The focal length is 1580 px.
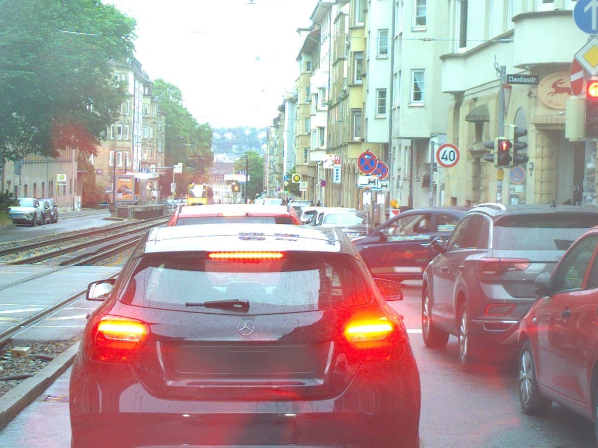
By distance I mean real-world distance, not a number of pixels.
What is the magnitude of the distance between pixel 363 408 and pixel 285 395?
0.38 metres

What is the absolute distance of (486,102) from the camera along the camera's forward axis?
46646 millimetres

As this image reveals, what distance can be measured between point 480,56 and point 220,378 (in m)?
41.1

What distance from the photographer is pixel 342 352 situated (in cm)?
765

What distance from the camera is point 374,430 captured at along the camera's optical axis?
752 centimetres

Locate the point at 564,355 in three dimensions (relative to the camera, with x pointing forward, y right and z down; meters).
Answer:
(10.81, 1.81, 0.89)

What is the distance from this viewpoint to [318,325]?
7.63m

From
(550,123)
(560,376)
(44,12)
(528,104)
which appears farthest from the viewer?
(44,12)

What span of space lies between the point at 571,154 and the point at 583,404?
2614cm

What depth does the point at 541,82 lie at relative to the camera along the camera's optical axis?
32.3 metres

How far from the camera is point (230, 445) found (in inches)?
297

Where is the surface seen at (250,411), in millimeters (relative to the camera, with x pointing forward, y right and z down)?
(7577, -230, 895)

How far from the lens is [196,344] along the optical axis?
7623mm

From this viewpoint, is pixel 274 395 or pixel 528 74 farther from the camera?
pixel 528 74

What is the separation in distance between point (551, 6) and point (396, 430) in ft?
93.8

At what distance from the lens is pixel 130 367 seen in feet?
25.1

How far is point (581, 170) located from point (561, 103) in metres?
1.74

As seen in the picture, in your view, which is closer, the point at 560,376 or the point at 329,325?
the point at 329,325

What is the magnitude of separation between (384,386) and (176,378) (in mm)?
1005

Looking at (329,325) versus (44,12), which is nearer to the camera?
(329,325)

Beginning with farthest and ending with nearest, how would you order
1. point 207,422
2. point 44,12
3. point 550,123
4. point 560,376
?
point 44,12 > point 550,123 > point 560,376 > point 207,422

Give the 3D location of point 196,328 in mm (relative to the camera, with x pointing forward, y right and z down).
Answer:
(7590, -490, 500)

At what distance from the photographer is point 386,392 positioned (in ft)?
25.2
